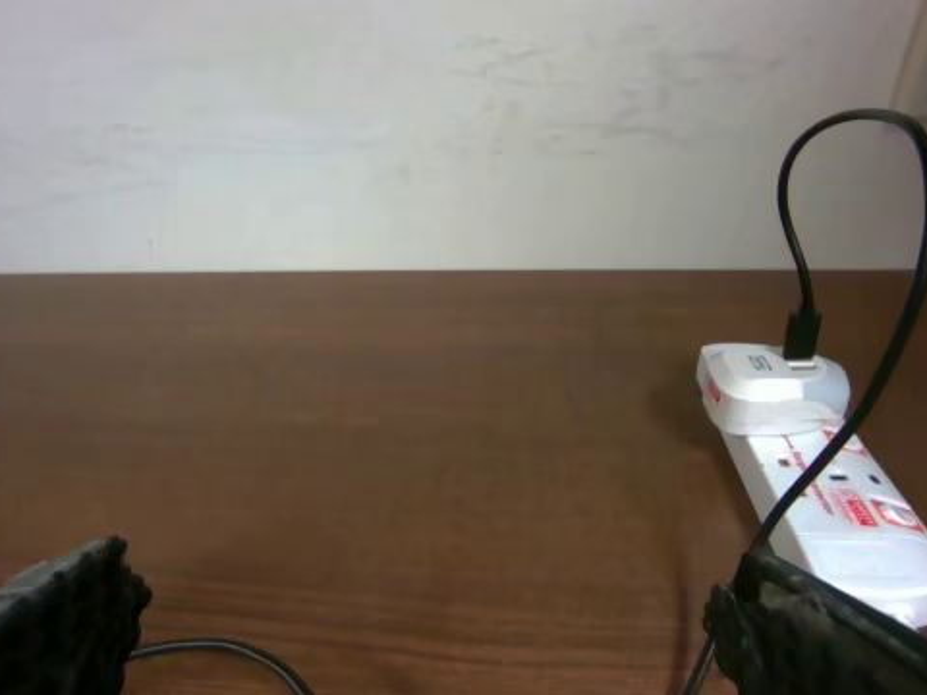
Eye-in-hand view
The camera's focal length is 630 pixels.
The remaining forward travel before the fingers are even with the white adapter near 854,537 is 0.15 metres.
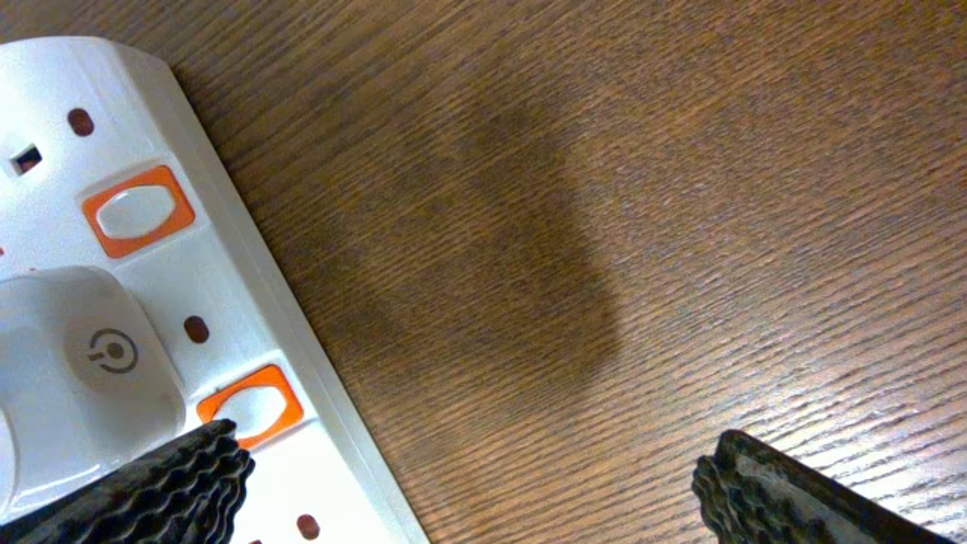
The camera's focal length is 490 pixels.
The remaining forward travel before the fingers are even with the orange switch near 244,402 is 0.02 metres.
